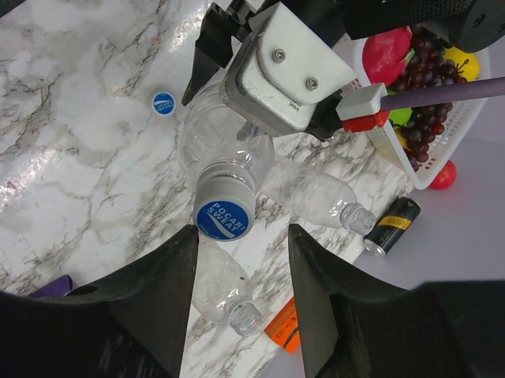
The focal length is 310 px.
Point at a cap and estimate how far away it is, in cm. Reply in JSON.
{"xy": [225, 201], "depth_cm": 14.1}
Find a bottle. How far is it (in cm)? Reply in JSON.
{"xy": [316, 196], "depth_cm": 36.1}
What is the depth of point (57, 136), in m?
0.33
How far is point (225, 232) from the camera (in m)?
0.15
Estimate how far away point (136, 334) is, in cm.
7.2
